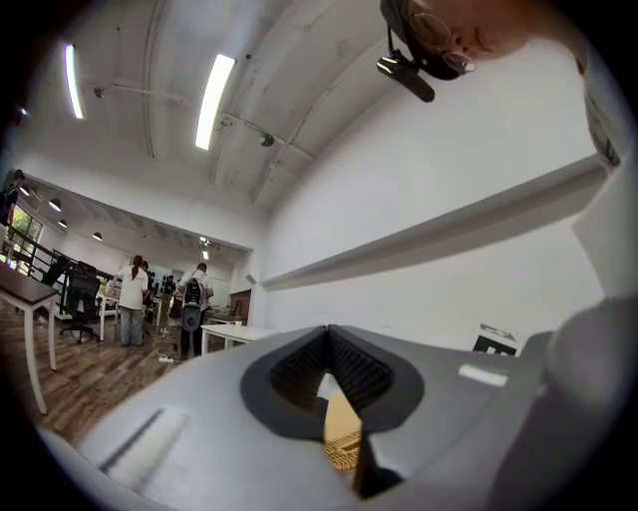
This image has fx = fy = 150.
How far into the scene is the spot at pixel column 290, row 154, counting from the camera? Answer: 6.2 ft
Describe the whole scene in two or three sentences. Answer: The photo looks out over a grey gripper with dark textured jaws into a bright room with white walls, a wooden floor and long ceiling lights. People stand near tables and a black office chair on the left, one of them wearing a backpack. At the top right, a person with glasses and a head-mounted device is partly in view.
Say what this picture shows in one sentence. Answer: A fisheye view from a gripper shows its dark ridged jaws in front of a white-walled workspace, with people standing in the background and a person wearing glasses leaning in at the top right.
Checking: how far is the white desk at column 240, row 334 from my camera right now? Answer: 4.6 ft
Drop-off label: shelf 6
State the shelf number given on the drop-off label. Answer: The drop-off label gives shelf 6.
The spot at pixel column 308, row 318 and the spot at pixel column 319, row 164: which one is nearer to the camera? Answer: The spot at pixel column 308, row 318
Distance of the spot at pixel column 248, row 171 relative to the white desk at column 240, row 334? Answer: 8.6 ft
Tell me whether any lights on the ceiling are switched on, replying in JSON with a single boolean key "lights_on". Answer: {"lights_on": true}
